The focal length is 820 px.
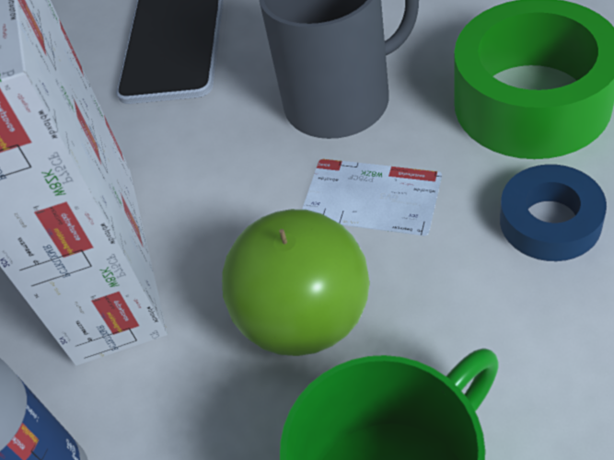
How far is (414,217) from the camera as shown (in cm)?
53.2

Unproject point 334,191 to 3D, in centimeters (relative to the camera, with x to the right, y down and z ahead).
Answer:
(1.9, -2.6, 55.5)

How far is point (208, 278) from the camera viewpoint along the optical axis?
52.7 cm

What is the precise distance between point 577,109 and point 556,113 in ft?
0.04

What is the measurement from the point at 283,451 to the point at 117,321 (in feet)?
0.51

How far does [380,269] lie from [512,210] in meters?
0.09

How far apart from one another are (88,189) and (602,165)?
1.086ft

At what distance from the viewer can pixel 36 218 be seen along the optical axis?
1.305 feet

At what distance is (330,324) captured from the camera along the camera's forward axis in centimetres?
43.8

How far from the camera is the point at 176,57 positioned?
65.2 cm

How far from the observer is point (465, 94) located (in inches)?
21.44

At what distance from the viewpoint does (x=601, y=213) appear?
0.49 metres

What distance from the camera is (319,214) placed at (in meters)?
0.46

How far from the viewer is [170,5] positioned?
69.4 centimetres

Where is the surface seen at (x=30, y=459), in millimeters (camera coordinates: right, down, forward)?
(-134, 111, 398)

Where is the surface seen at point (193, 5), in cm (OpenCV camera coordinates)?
(-9.5, -19.0, 69.0)

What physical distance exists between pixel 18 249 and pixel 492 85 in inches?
12.07
